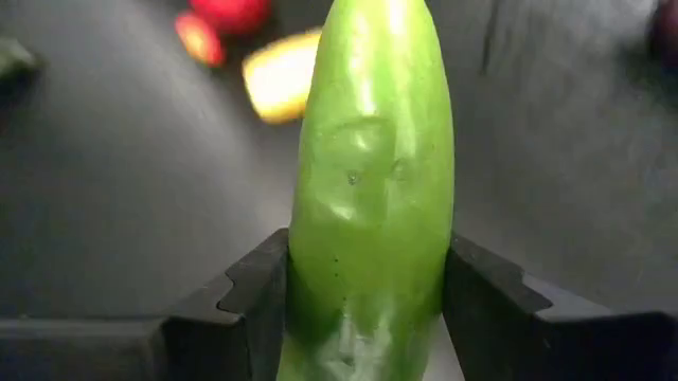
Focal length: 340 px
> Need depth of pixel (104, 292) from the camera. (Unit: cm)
30.1 cm or so.
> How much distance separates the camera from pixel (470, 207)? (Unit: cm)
About 26.8 cm.
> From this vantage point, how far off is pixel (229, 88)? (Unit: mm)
I'd estimate 322 mm.
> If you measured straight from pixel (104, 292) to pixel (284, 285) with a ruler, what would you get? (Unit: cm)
roughly 29.6 cm
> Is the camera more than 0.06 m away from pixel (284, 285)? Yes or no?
Yes.
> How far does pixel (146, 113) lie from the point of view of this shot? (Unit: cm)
About 33.1 cm.
